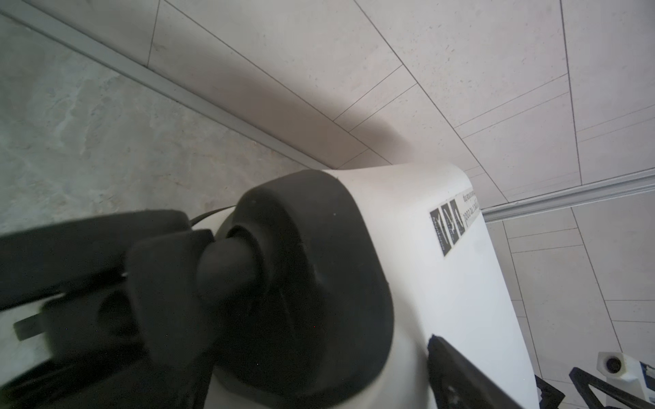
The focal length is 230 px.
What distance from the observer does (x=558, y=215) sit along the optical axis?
575 millimetres

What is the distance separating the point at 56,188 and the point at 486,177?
695 mm

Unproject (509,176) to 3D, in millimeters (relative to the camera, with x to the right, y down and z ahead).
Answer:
(434, -84, 516)

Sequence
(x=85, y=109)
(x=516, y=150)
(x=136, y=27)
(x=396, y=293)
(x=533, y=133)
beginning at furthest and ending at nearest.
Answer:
(x=516, y=150) → (x=533, y=133) → (x=136, y=27) → (x=85, y=109) → (x=396, y=293)

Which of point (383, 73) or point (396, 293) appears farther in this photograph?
point (383, 73)

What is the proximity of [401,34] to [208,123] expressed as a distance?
254mm

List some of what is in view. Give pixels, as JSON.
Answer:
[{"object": "black wheel housing", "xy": [319, 266]}]

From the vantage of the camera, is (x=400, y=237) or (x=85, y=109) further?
(x=85, y=109)

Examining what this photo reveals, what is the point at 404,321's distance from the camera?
89mm

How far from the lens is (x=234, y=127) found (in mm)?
323

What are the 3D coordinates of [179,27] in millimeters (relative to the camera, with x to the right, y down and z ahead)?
(-152, -194, 252)

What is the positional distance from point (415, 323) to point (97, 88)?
0.332m

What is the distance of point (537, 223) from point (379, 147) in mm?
512

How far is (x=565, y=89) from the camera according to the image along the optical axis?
1.037 feet

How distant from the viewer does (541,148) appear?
42.9 centimetres

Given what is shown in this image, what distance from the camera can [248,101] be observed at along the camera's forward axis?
1.100ft

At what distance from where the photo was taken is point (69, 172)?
7.90 inches

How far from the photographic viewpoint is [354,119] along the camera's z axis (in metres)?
0.377
